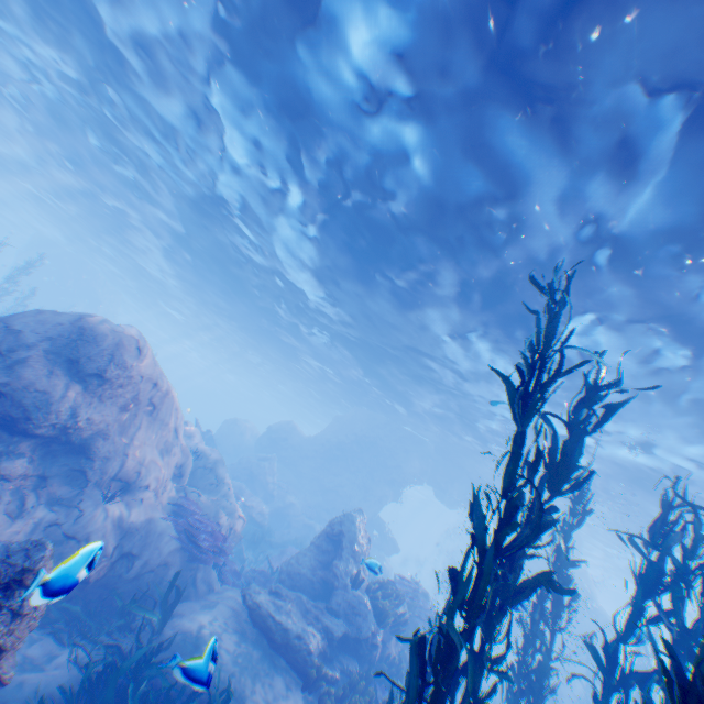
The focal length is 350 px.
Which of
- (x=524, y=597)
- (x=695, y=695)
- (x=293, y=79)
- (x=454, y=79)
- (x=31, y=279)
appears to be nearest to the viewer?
(x=695, y=695)

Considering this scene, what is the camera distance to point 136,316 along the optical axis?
184 feet

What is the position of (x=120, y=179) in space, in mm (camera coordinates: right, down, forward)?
(-12611, -9376, 19172)

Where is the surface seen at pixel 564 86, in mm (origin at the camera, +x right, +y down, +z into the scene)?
(3985, -4973, 6590)

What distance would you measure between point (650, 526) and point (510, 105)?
8.56 meters

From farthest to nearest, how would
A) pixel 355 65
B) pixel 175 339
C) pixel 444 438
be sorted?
pixel 175 339 > pixel 444 438 > pixel 355 65

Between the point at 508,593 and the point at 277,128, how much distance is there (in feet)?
41.0

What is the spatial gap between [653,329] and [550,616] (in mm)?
8037

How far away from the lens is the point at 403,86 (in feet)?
26.3

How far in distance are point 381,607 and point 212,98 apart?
1667 centimetres

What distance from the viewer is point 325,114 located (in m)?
9.62

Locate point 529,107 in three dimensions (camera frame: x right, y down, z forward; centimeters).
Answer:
(360, -496, 713)

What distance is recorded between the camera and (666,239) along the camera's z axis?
7871 mm

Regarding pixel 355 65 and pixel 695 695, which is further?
pixel 355 65

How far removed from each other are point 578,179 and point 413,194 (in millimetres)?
4159

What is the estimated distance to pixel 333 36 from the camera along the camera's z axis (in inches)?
311

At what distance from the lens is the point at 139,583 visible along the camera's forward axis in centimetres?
879

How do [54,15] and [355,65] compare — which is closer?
[355,65]

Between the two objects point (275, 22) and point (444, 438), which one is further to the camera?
point (444, 438)

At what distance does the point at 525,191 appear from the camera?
859 centimetres

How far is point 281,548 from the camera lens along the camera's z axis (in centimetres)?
2194

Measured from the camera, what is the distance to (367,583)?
1230 cm

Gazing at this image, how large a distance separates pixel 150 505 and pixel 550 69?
547 inches
